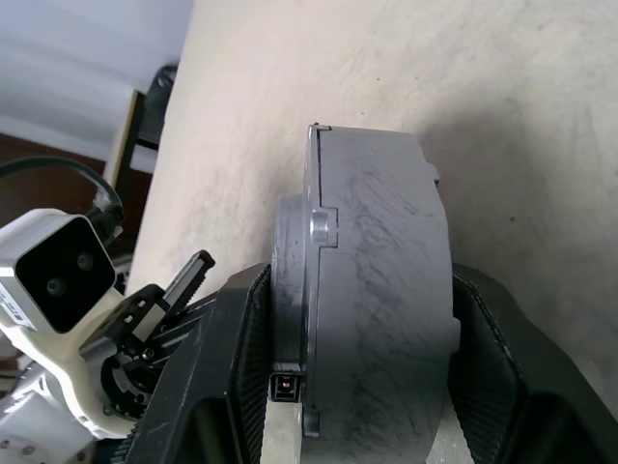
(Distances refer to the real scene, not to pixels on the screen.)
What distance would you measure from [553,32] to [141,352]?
0.643 ft

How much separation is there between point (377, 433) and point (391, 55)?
14.9 cm

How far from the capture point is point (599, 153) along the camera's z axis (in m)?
0.09

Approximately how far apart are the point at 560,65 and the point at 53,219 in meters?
0.20

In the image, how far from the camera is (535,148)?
0.10 metres

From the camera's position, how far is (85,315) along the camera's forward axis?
184 millimetres

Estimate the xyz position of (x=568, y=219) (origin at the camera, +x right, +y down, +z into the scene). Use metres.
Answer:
(0.060, -0.003, 0.086)

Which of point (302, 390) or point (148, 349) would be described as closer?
point (302, 390)

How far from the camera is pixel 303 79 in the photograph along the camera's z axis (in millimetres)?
232

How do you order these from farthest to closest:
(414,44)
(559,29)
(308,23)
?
1. (308,23)
2. (414,44)
3. (559,29)

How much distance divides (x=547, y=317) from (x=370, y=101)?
0.384 ft

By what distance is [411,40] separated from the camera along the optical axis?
0.16 meters

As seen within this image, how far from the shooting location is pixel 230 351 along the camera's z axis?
6.4cm

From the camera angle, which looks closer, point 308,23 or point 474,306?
point 474,306

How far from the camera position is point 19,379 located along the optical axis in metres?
0.20

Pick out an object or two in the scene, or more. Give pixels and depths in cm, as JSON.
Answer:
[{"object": "grey motor housing", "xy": [382, 271], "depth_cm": 7.2}]

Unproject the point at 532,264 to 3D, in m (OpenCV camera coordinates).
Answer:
(0.055, 0.008, 0.091)

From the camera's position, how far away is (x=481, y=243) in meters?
0.10
